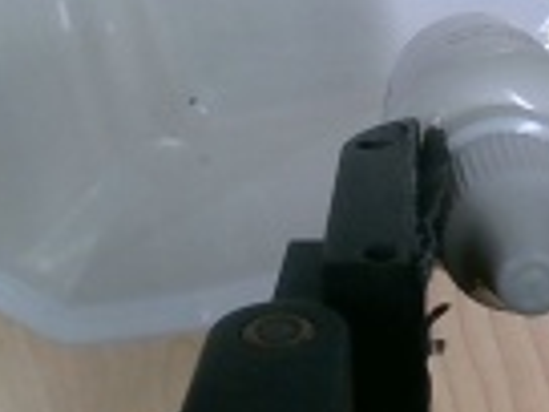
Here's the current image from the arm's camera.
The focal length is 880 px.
camera range to pixel column 143, row 313 (metres):
0.155
small white bottle pixel:
column 498, row 119
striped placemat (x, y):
not in frame
